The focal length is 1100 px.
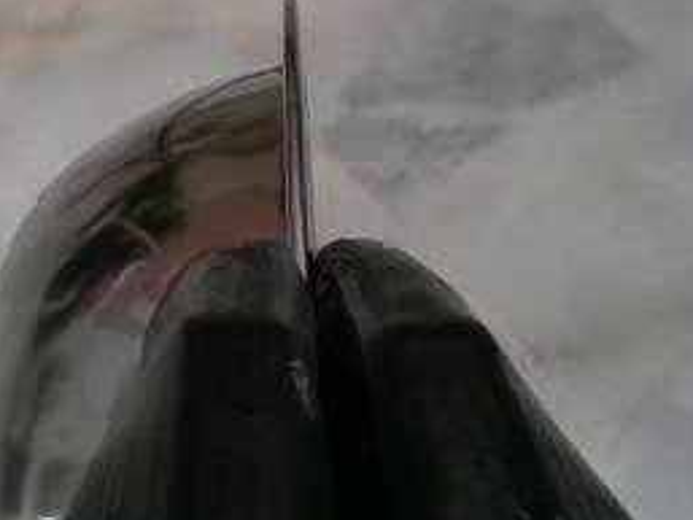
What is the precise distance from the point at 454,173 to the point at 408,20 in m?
0.130

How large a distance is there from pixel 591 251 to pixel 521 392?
0.781 meters

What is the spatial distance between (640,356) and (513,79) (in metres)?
0.228

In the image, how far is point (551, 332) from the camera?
2.659 feet

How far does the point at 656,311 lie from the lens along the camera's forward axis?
0.831m

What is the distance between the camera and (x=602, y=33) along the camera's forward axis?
88.3 cm

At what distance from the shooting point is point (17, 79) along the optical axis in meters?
0.794

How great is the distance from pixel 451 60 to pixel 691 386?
29.7 cm

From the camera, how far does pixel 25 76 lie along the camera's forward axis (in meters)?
0.795

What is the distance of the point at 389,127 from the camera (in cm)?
83.3

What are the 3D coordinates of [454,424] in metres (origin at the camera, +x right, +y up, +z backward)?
(0.006, -0.010, -0.067)

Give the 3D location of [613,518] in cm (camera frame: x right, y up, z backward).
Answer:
(1.6, -1.5, -6.8)

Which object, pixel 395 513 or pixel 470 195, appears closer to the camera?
pixel 395 513

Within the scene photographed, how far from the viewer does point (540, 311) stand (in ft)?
2.671

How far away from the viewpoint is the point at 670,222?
85.2 cm
